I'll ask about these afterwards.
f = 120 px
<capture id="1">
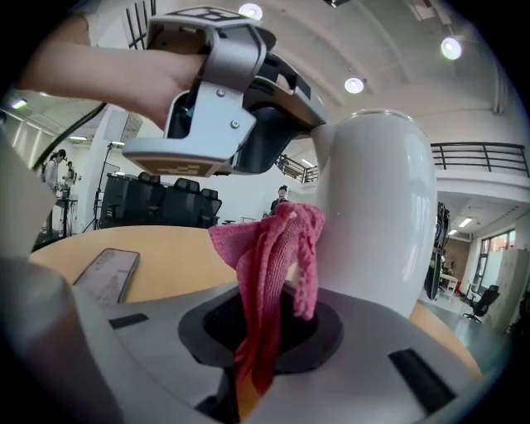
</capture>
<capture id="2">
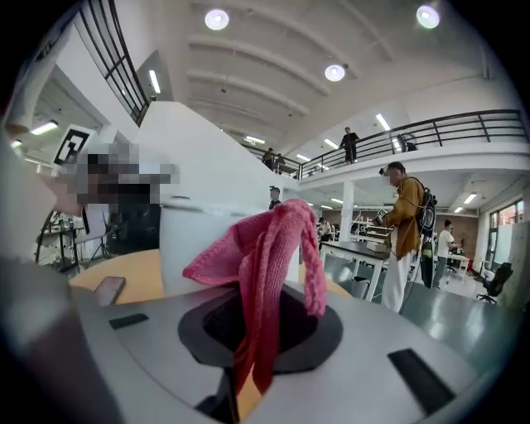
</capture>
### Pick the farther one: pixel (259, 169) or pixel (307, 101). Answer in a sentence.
Of pixel (259, 169) and pixel (307, 101), the camera is farther from pixel (307, 101).

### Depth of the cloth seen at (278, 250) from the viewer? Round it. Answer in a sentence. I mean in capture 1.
Measured from the camera, the cloth seen at (278, 250) is 7 centimeters away.

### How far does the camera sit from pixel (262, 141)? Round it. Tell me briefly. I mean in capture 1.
Pixel (262, 141) sits 12 centimeters from the camera.

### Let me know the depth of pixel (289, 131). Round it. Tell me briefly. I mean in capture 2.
The range from the camera to pixel (289, 131) is 512 centimeters.

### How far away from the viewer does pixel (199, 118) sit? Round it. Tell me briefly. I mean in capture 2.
In camera coordinates, pixel (199, 118) has a depth of 210 centimeters.

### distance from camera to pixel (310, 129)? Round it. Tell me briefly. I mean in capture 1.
Measured from the camera, pixel (310, 129) is 12 centimeters away.

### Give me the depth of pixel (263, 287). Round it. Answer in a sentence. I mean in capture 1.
As far as I can tell, pixel (263, 287) is 6 centimeters from the camera.

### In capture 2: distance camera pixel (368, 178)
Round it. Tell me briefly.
Pixel (368, 178) sits 254 centimeters from the camera.

